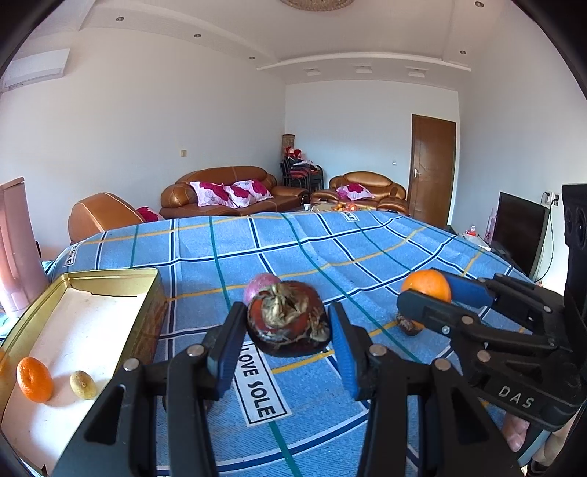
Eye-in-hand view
**How far away does the surface at (121, 127) sit from the point where this was shot?
A. 0.9 m
B. 0.5 m
C. 1.6 m**
C

**Say whether the surface at (223, 313) is located less than 0.1 m from the camera that shot this.
A. Yes
B. No**
B

**What's the camera depth reading for the surface at (334, 183)?
A. 6.7 m
B. 3.8 m**
B

**Where along the depth axis is the surface at (311, 80), counting from the camera?
A. 5.9 m
B. 3.6 m**
B

**Depth estimate for the surface at (313, 154), please.
A. 4.2 m
B. 9.0 m**
A

**Tell me if the surface at (424, 335) is nearer to the camera than 0.11 m.
A. No
B. Yes**
A

**What depth does the camera see the surface at (433, 265) at?
A. 0.6 m
B. 0.4 m
C. 1.1 m**
B

